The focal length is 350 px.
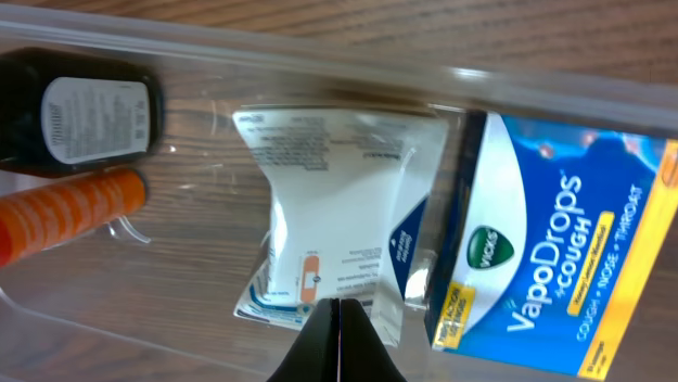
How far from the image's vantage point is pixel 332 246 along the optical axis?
0.504ft

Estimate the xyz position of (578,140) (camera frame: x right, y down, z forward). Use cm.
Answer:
(9.5, -2.0, 14.0)

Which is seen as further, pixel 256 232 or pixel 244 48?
pixel 256 232

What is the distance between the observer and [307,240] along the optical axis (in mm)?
153

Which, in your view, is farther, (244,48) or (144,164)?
(144,164)

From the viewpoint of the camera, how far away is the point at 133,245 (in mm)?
220

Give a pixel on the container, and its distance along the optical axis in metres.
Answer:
(314, 61), 0.178 metres

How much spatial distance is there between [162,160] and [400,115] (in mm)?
140

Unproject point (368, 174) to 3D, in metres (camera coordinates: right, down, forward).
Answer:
(0.012, -0.007, 0.148)

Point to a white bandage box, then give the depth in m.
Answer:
(336, 202), 0.150 m

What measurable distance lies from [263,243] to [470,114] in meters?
0.13

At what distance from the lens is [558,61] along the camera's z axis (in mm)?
162

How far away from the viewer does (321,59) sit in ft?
0.58

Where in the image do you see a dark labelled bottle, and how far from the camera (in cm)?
(87,119), 14.4 cm

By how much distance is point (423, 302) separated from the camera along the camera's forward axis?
199mm

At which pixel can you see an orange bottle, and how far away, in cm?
(64,213), 15.5 cm

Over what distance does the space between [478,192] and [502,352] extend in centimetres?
7.7

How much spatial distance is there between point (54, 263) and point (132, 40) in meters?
0.16

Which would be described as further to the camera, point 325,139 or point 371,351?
point 325,139

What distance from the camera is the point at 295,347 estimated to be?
6.5 centimetres

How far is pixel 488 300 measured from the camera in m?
0.16
